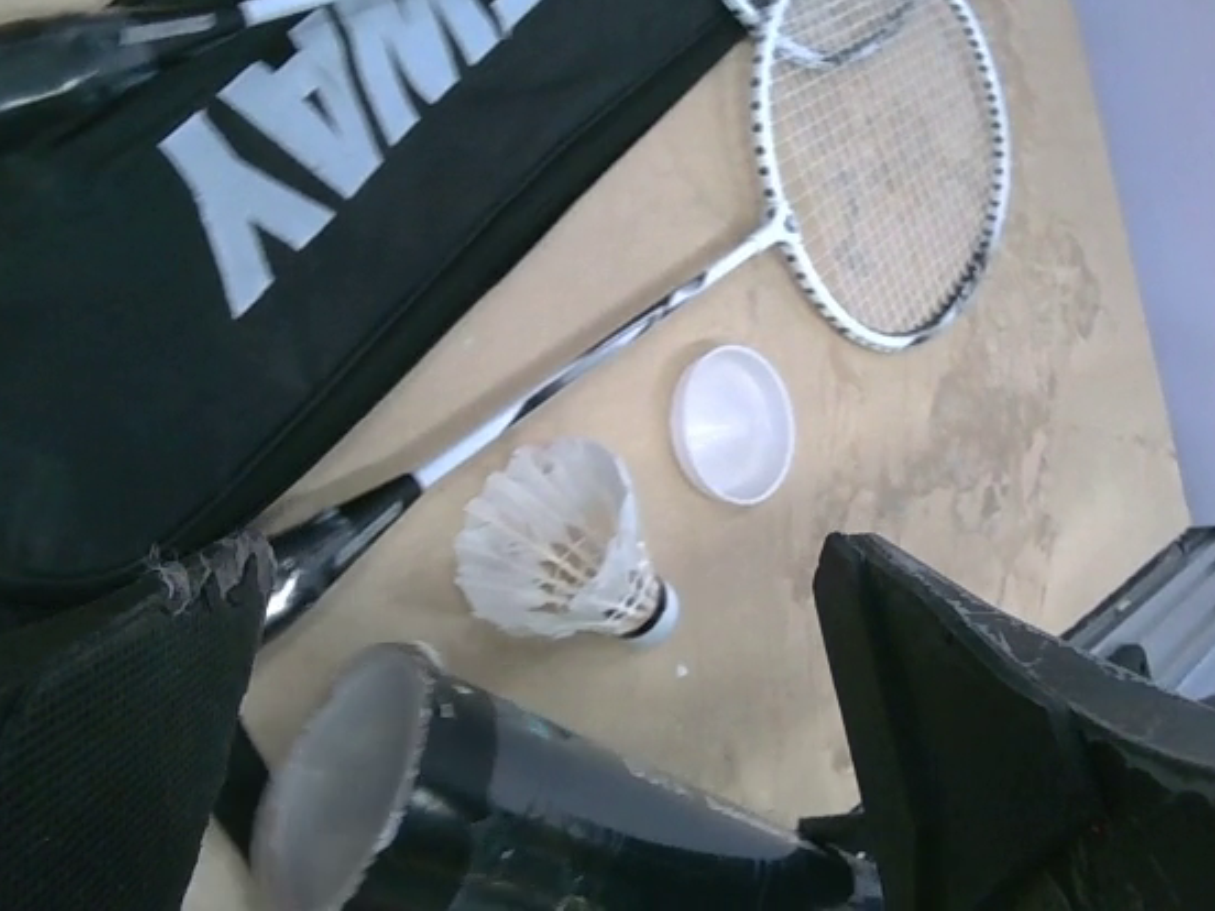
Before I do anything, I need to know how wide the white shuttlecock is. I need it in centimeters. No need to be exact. Looks like 6 centimeters.
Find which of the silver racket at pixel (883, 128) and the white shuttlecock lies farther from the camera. Probably the silver racket.
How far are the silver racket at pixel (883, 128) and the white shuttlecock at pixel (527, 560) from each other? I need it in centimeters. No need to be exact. That's roughly 32 centimeters.
